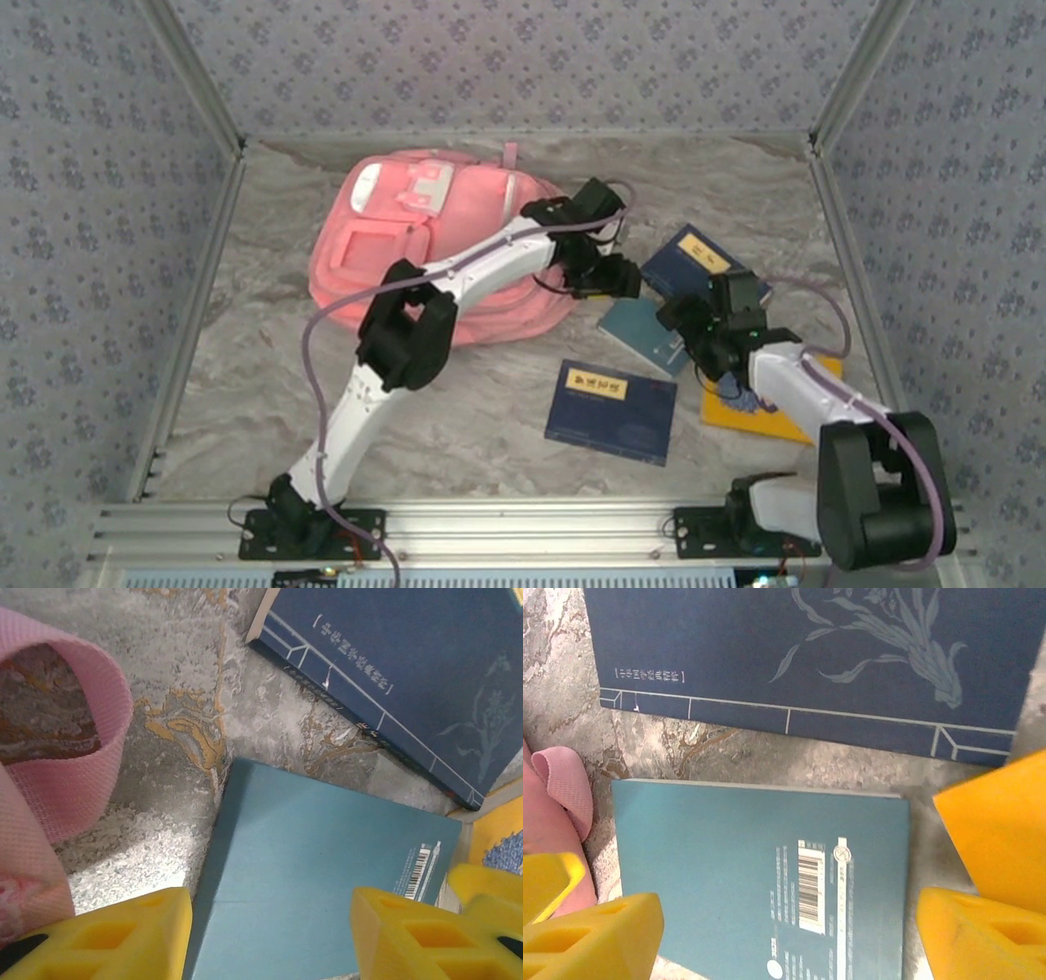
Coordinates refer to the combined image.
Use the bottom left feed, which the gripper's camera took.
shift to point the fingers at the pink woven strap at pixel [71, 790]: Left: 5 cm / up: 3 cm
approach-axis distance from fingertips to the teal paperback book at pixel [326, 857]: 4 cm
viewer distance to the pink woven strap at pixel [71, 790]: 8 cm
